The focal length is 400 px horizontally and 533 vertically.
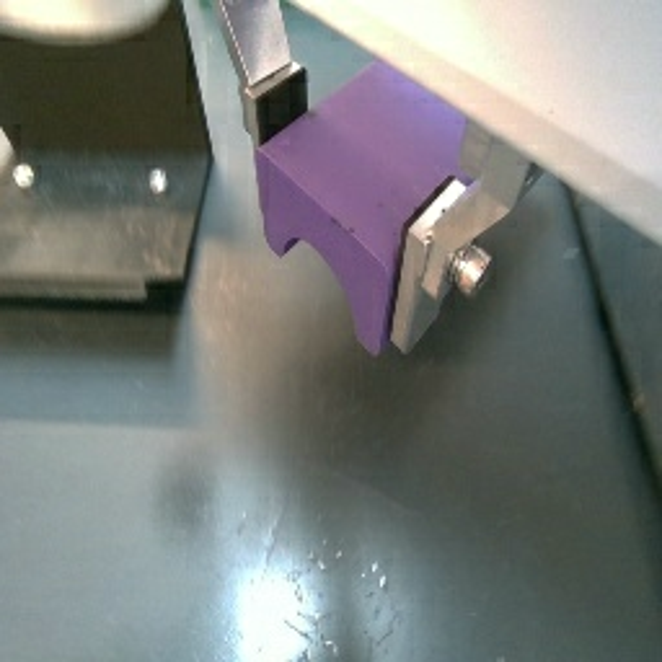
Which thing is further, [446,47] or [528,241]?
[528,241]

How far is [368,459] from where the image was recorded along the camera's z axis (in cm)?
16.7

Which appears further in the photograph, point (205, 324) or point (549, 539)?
point (205, 324)

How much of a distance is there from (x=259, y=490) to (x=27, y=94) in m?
0.20

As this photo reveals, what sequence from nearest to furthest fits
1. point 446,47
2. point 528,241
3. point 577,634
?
point 446,47
point 577,634
point 528,241

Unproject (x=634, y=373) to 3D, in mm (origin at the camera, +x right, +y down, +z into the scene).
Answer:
(134, 14, 172)

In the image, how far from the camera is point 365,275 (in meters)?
0.12

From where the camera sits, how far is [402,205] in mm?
126

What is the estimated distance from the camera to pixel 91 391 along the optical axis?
18.0 cm

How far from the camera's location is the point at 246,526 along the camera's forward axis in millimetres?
156

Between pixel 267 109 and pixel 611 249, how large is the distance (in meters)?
0.17

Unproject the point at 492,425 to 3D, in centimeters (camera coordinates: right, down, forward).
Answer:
(7.3, 3.0, 17.2)

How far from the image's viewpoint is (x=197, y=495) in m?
0.16

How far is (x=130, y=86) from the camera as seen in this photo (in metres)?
0.21

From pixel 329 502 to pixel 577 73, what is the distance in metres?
0.13

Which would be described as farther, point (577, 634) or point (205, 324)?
point (205, 324)

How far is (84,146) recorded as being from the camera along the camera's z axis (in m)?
0.23

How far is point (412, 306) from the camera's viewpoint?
0.397 ft

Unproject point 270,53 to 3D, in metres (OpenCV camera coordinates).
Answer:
(-0.018, -0.071, 0.136)

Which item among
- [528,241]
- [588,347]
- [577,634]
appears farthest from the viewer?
[528,241]

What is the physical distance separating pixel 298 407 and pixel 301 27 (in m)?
0.24
